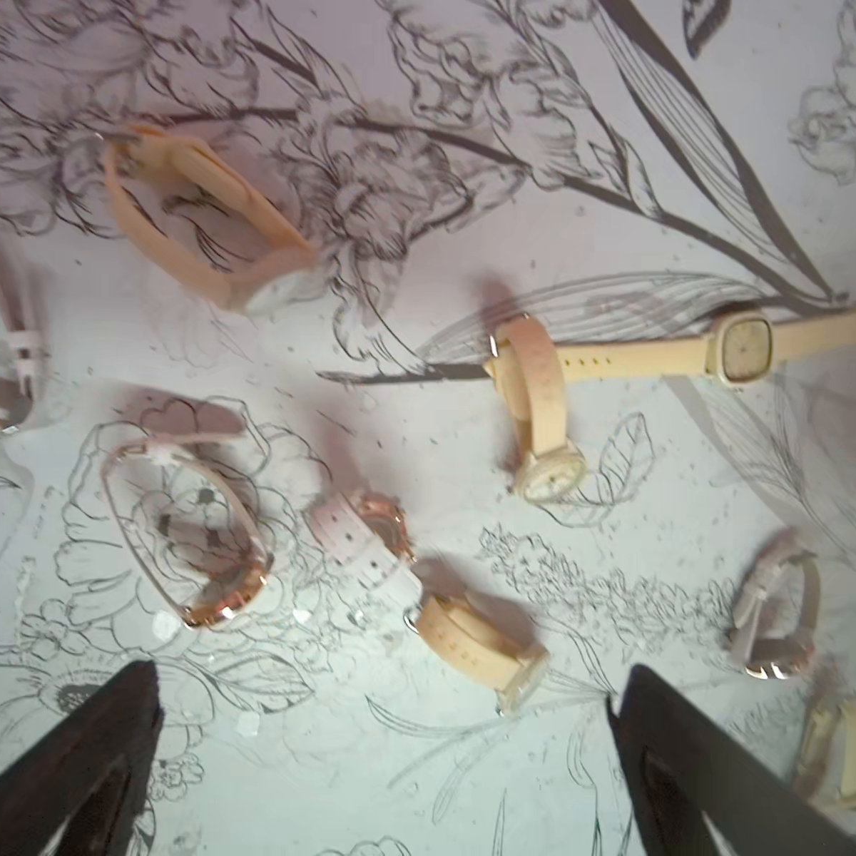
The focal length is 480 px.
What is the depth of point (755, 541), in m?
0.259
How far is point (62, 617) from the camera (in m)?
0.191
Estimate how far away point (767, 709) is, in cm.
27.7
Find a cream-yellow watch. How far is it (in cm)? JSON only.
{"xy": [524, 364], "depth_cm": 18.0}
